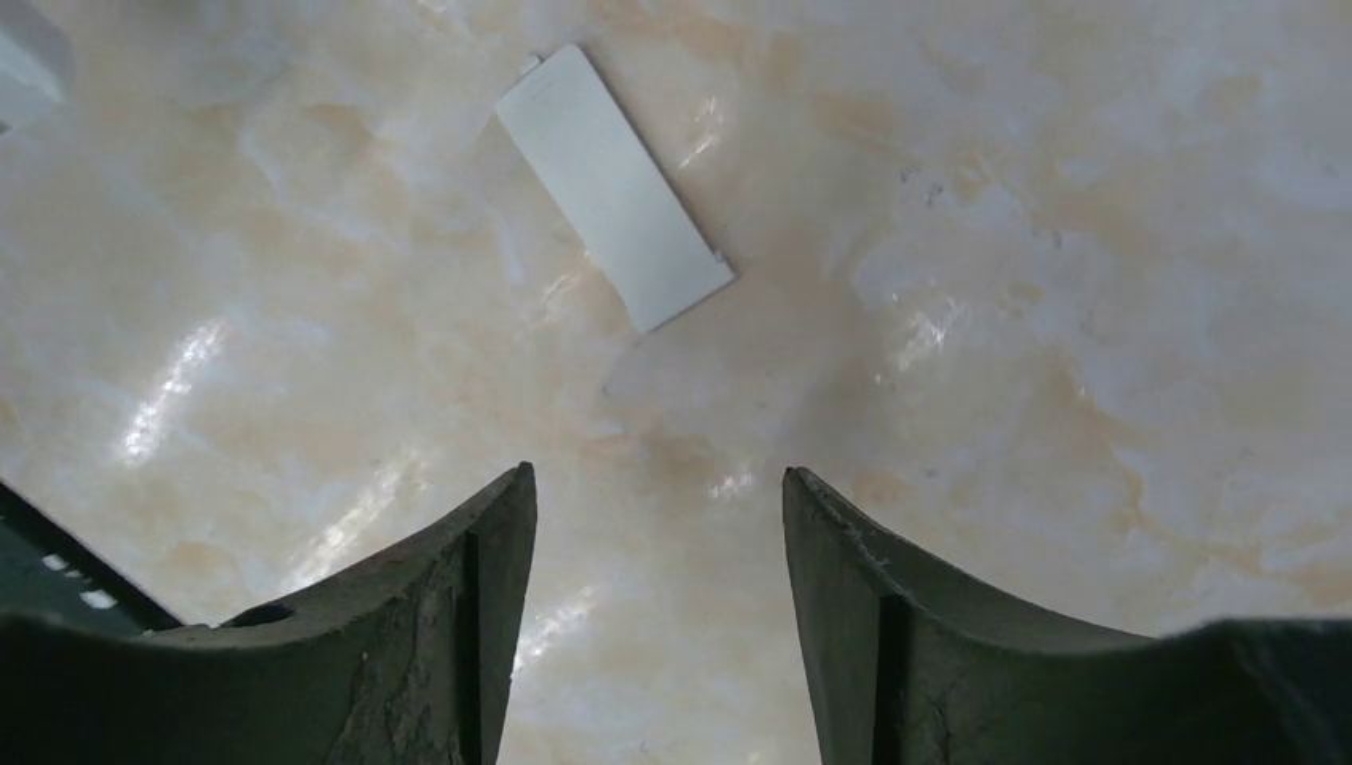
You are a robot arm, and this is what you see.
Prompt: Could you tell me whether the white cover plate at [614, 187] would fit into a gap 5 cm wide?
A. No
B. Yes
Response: B.

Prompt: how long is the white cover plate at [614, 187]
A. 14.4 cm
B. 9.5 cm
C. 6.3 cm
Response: C.

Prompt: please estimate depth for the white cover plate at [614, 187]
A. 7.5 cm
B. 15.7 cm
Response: B.

